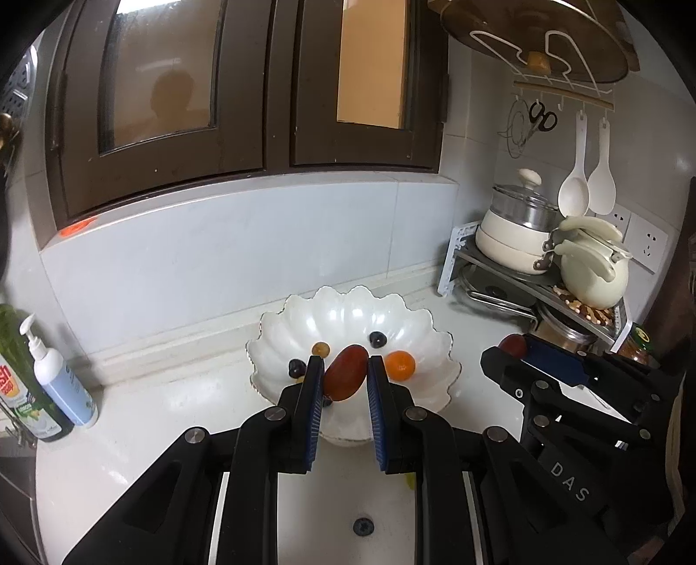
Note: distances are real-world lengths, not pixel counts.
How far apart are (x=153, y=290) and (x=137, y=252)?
6.3 cm

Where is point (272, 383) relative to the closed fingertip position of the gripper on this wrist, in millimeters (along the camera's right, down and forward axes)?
(-95, 81, 195)

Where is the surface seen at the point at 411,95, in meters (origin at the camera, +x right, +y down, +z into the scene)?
(0.139, -0.417, 0.432)

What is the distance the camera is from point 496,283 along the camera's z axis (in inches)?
23.56

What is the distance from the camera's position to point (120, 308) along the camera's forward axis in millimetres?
289

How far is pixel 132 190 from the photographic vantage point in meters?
0.276

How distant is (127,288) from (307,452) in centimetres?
36.9

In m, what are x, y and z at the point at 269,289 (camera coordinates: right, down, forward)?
(-0.122, -0.009, 0.419)

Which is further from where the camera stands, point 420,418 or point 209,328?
point 209,328

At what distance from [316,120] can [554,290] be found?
520 mm

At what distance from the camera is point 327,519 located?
0.695 feet

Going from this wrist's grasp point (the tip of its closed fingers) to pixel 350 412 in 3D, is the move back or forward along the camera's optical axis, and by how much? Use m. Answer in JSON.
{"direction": "forward", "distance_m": 0.198}

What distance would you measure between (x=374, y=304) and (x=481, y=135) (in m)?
0.466

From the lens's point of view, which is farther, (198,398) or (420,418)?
(198,398)

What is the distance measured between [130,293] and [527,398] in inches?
17.25

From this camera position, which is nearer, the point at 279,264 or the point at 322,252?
the point at 279,264

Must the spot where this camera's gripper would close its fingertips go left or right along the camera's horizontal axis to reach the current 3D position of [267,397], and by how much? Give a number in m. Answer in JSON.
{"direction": "left", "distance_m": 0.088}

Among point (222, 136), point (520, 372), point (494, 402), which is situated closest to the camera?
point (520, 372)

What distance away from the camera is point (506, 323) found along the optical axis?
51.8cm

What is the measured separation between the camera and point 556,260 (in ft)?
1.395

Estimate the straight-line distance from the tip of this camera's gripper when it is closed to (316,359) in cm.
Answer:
1.8

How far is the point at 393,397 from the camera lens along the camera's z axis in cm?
9.1

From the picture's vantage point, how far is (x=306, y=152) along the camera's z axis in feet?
1.294

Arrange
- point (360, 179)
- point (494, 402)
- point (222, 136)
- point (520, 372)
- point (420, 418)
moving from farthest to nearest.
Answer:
1. point (360, 179)
2. point (494, 402)
3. point (222, 136)
4. point (520, 372)
5. point (420, 418)

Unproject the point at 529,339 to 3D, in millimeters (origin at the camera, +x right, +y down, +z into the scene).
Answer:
(120, 29, 144)

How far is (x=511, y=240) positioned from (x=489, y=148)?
28.1 cm

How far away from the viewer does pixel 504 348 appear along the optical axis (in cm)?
14.1
